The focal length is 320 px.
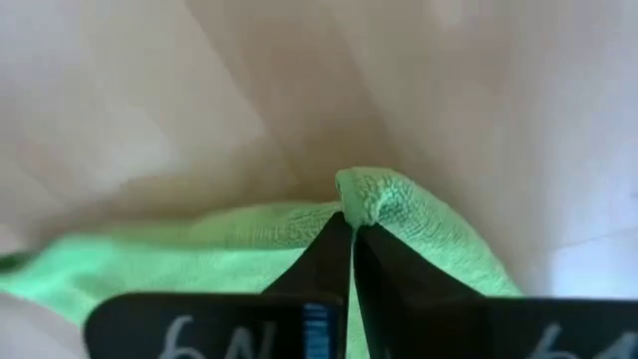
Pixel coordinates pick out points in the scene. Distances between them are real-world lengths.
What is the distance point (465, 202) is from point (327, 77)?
9.3cm

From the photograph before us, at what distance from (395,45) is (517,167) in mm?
82

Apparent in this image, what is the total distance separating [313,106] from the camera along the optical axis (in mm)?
143

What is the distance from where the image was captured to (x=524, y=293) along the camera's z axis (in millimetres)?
192

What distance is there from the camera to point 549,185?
154 mm

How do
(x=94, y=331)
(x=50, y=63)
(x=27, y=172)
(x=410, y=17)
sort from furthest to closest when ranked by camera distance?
(x=27, y=172), (x=50, y=63), (x=410, y=17), (x=94, y=331)

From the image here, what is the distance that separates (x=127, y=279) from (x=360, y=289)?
6.61 inches

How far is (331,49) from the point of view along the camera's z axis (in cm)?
13.0

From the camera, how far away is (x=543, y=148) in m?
0.144

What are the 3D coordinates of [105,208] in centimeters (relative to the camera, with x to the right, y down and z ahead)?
(-12.2, 1.7, 18.5)

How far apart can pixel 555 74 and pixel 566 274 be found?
12.1 cm

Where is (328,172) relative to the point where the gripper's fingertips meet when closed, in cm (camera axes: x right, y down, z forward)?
(-0.5, -2.2, 5.0)

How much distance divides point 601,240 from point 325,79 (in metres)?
0.167

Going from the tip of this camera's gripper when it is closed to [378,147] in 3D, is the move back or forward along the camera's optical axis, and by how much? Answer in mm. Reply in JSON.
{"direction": "forward", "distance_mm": 42}

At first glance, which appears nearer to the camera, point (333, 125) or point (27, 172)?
point (333, 125)

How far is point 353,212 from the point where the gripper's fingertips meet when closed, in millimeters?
7

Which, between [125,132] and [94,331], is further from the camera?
[125,132]

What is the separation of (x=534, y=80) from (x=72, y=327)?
0.348 metres

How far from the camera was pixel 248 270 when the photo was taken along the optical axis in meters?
0.178

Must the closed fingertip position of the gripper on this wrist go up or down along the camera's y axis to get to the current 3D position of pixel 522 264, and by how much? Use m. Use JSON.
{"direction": "down", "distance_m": 0.030}

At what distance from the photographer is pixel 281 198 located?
17.1cm

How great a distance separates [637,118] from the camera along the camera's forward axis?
134 millimetres

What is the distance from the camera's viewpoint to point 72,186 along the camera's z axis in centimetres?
17.8

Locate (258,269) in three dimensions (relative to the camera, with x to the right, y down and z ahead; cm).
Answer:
(-3.2, 5.0, 17.7)

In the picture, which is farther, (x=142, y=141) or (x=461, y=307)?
(x=142, y=141)

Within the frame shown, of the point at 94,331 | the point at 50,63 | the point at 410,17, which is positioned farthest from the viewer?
the point at 50,63

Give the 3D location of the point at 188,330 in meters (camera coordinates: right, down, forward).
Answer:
(-0.014, 0.016, 0.034)
